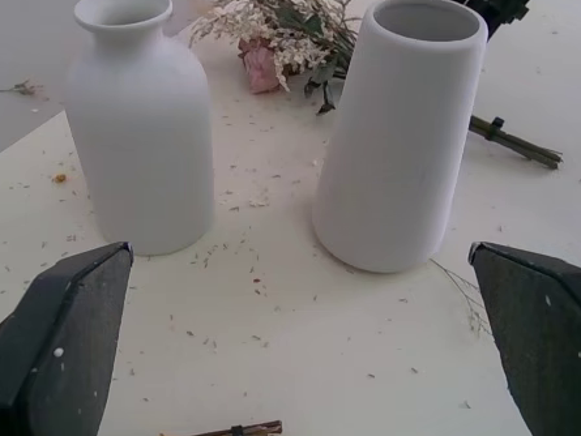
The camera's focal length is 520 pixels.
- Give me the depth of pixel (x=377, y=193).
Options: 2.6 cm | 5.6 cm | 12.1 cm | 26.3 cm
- 26.3 cm
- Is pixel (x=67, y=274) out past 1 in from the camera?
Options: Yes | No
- Yes
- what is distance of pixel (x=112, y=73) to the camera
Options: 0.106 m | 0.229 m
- 0.229 m
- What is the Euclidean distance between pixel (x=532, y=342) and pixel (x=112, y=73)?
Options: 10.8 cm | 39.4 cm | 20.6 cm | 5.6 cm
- 20.6 cm
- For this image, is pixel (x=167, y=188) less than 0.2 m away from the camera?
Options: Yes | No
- No
